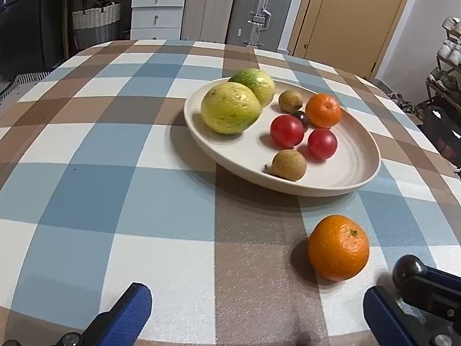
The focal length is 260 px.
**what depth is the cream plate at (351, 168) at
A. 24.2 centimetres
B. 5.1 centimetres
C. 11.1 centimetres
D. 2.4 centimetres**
A.

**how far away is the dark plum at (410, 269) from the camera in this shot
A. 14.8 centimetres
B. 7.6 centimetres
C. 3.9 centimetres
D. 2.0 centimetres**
A.

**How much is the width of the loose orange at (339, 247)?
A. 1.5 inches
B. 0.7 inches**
A.

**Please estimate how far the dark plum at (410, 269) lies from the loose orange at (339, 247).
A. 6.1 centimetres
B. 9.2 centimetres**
A.

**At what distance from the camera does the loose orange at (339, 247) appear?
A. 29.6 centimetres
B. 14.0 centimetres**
B.

